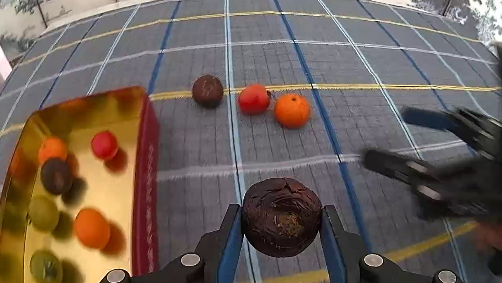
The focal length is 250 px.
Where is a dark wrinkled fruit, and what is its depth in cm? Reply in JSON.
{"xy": [281, 221], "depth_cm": 10.6}
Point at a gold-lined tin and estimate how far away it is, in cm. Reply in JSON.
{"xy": [147, 155], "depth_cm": 20.1}
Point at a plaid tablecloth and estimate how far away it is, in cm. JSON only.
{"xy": [362, 52], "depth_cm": 38.2}
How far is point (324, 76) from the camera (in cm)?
32.9
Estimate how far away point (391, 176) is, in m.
0.165
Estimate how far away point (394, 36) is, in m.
0.438
